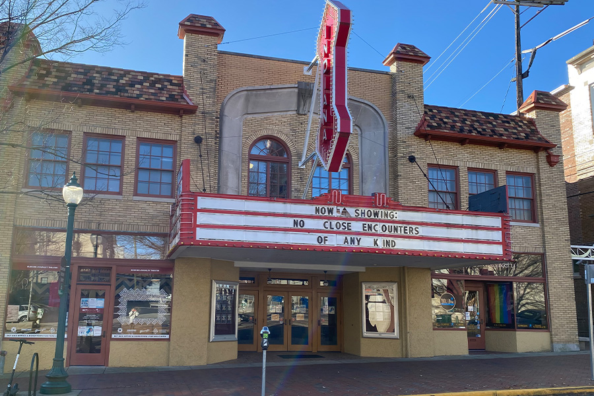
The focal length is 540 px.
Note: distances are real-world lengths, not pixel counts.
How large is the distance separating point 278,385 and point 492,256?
716 cm

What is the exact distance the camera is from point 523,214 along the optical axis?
1989 centimetres

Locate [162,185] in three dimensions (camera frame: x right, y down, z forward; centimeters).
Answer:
(-404, -37, 1623)

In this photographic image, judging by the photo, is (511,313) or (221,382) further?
(511,313)

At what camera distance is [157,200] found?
15.9m

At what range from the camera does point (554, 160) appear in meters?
20.2

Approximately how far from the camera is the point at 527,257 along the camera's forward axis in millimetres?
19469

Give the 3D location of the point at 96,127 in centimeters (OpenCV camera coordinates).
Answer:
(-595, -208, 1598)

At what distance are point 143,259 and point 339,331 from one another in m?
7.50

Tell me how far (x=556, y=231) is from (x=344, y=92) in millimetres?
10762

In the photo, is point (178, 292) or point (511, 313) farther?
point (511, 313)

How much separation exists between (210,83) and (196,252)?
5.71m

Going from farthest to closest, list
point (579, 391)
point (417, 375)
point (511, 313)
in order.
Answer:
point (511, 313), point (417, 375), point (579, 391)

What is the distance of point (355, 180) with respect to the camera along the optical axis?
60.2 ft

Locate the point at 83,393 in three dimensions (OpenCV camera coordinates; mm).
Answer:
(-4414, 4032, 11156)

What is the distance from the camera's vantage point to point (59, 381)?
36.1 ft

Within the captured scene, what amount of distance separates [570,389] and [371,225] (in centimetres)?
580

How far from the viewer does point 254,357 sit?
16.8m

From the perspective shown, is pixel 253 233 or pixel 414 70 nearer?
pixel 253 233

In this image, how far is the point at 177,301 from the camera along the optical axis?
50.6 feet

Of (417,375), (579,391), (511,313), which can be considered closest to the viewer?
(579,391)

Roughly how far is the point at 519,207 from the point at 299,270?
8567mm

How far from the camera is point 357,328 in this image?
1806cm
